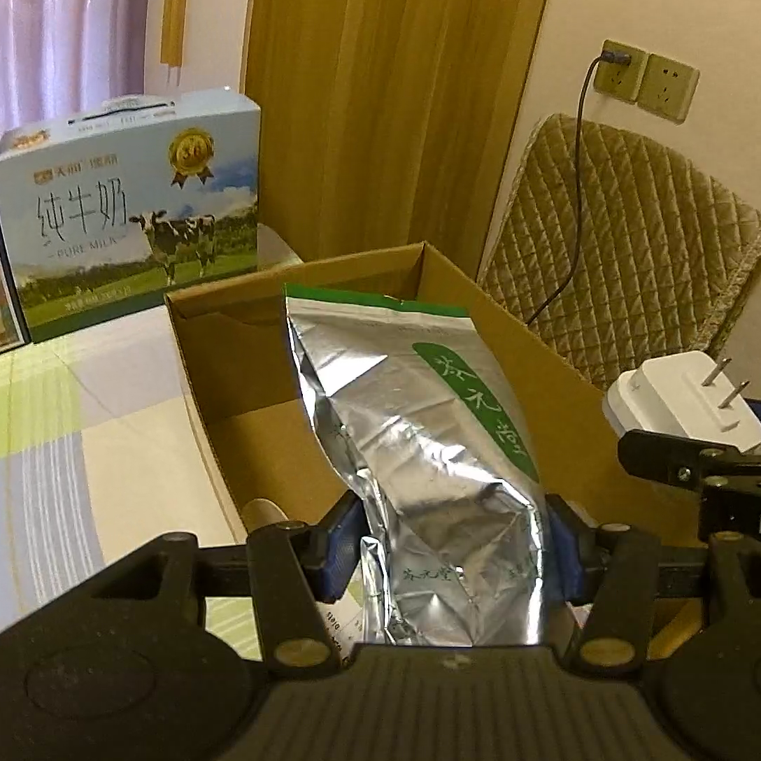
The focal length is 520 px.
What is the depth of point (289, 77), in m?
0.557
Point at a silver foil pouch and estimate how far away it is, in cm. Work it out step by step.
Pixel: (415, 413)
Endpoints: (345, 481), (526, 435)
Apparent size = sqrt((526 - 345)**2 + (481 - 435)**2) = 187 px
Actual size ~ 5.2 cm
Depth = focal length * actual size / apparent size = 520 * 5.2 / 187 = 14.5 cm
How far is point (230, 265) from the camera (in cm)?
52.2
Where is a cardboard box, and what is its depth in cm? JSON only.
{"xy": [127, 202], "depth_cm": 40.2}
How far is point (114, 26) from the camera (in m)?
0.839
